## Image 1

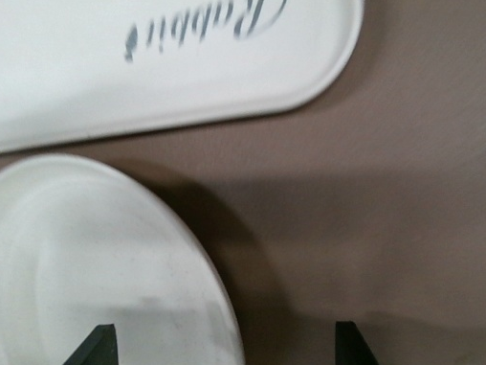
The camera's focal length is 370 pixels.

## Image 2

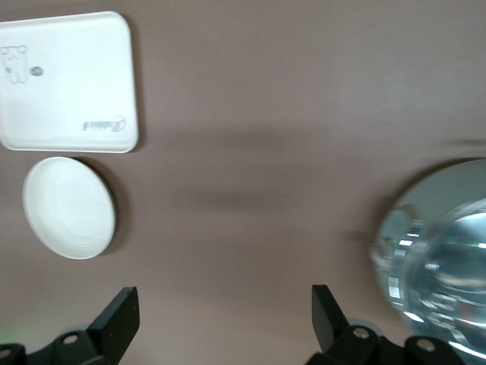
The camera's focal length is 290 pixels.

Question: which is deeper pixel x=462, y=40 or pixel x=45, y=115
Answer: Pixel x=45, y=115

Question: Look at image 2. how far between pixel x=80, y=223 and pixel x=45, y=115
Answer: 21.2 cm

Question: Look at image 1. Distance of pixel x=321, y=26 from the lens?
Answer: 14.9 cm

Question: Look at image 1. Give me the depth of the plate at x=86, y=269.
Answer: 21.2 cm

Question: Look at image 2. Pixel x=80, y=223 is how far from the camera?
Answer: 57.5 cm

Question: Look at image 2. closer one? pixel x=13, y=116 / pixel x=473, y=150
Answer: Pixel x=473, y=150

